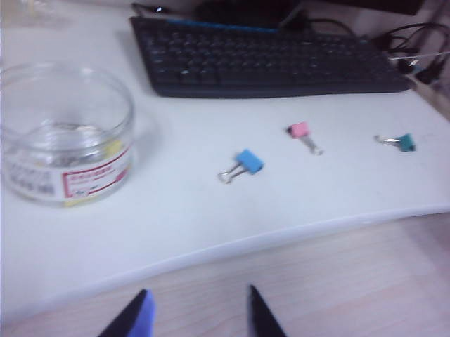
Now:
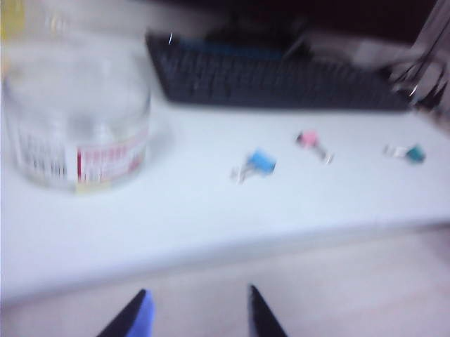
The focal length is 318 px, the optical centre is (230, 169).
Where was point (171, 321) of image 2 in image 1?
[162, 323]
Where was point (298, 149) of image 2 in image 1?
[288, 143]
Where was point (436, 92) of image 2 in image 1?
[436, 64]
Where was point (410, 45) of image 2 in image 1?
[412, 13]
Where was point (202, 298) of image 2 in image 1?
[192, 297]
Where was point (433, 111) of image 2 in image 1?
[432, 84]
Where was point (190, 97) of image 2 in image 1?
[178, 88]
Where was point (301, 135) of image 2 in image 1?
[291, 127]
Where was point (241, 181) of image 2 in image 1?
[229, 183]
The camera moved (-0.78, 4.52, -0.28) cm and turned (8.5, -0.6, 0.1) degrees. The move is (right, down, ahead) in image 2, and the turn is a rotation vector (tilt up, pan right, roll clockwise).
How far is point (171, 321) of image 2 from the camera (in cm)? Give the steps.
Match in image 1: (162, 323)
Lens distortion: small
Corrected for the turn = (162, 323) rotated by (-8.5, 0.6, -0.1) degrees = (160, 386)
Disparity in y = 386 − 321 = 65 px
Pixels from centre = 386 − 169 = 217 px
Depth = (focal length × move down − pixels from centre × move ahead) ÷ disparity = (318 × 4.52 − 217 × (-0.28)) ÷ 65 = (1437.36 − (-60.76)) ÷ 65 = 1498.12 ÷ 65 = 23.0 cm
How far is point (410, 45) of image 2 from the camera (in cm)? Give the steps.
Match in image 1: (412, 13)
Lens distortion: small
Corrected for the turn = (412, 13) rotated by (-8.5, 0.6, -0.1) degrees = (405, 67)
Disparity in y = 67 − 45 = 22 px
Pixels from centre = 67 − 169 = -102 px
Depth = (focal length × move down − pixels from centre × move ahead) ÷ disparity = (318 × 4.52 − (-102) × (-0.28)) ÷ 22 = (1437.36 − 28.56) ÷ 22 = 1408.8 ÷ 22 = 64.0 cm
